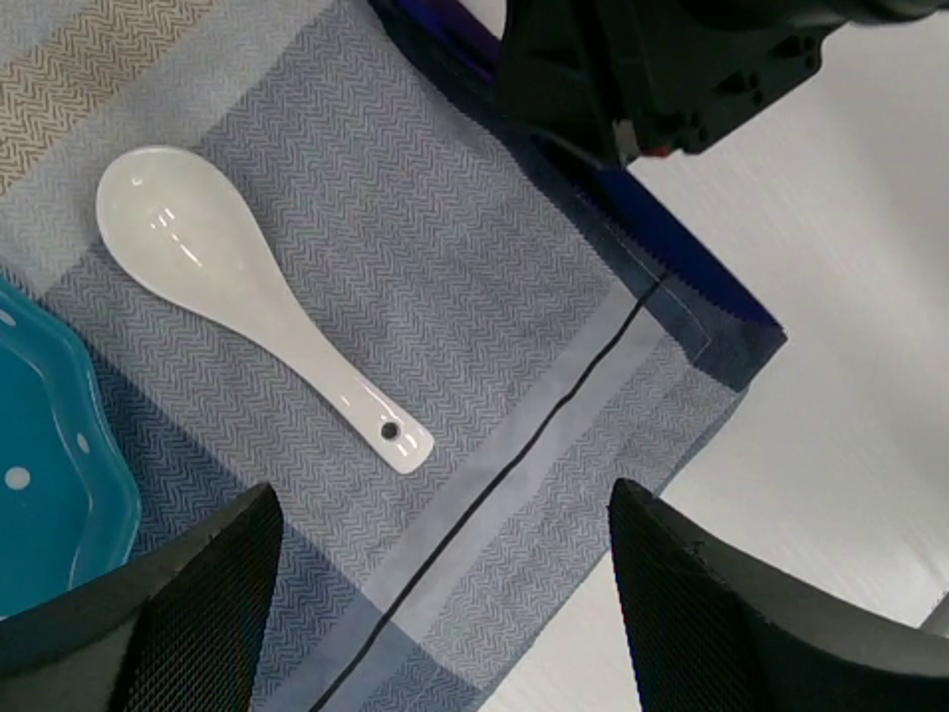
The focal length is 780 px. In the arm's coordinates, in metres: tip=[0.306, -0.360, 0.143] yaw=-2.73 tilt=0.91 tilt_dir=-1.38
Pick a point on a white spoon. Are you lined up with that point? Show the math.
White spoon: at (181, 233)
Spot straight below the gripper: (351, 456)
Gap right in the image ~ -0.054 m
Gap up in the image ~ 0.073 m
Image right, in the arm's axes = (cos(yaw), sin(yaw)) = (cos(-2.73), sin(-2.73)) = (-0.916, -0.400)
Image up, in the arm's axes = (-sin(yaw), cos(yaw)) = (0.400, -0.916)
Move = gap right * image right + gap up * image up = -0.054 * (-0.916, -0.400) + 0.073 * (0.400, -0.916) = (0.079, -0.045) m
Goal = tip + move = (0.306, -0.360) + (0.079, -0.045) = (0.385, -0.405) m
Distance to move = sqrt(0.079**2 + (-0.045)**2) = 0.091 m
Lined up (within 0.02 m)? 0.091 >= 0.02, so no
